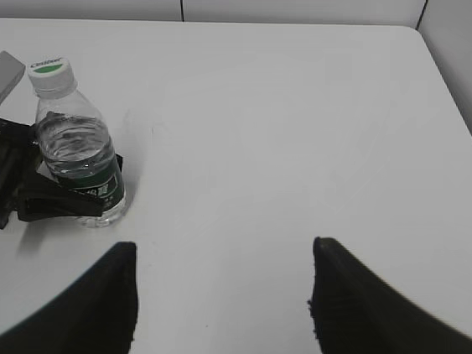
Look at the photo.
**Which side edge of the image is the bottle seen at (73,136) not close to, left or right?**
Right.

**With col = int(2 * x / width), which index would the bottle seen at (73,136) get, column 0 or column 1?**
Column 0.

